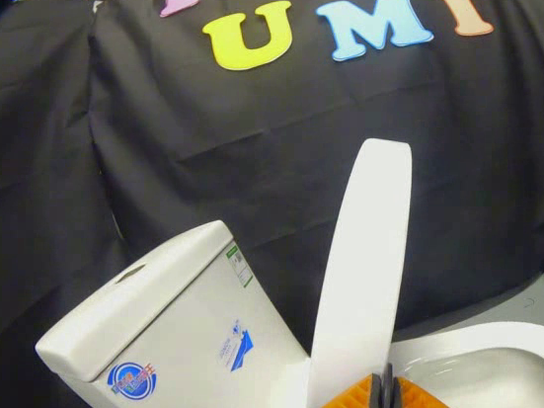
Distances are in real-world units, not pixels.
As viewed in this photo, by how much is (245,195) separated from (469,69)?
33.47 inches

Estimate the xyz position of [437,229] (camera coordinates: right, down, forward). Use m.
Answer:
(0.509, 0.086, 0.901)

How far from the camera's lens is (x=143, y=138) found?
105.5cm

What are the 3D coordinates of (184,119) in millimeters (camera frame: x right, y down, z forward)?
(-312, -320, 1029)

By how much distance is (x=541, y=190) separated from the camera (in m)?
0.805

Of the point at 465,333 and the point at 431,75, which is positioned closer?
the point at 465,333

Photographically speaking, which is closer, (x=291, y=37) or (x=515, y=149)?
(x=515, y=149)

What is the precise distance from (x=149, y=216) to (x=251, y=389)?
83.8 centimetres

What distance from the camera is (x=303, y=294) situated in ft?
3.349

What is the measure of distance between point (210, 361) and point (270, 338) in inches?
5.04

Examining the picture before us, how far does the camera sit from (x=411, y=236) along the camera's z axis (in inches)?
36.25

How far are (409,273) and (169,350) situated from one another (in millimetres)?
866

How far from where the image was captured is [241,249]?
3.403 feet

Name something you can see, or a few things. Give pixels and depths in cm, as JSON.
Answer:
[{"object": "white toilet tank", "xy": [184, 339], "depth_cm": 29.0}]

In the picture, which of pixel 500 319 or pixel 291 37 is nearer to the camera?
pixel 500 319

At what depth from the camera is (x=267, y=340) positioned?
40.0 cm

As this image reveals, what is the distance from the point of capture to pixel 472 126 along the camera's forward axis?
0.841 metres

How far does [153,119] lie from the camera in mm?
1044
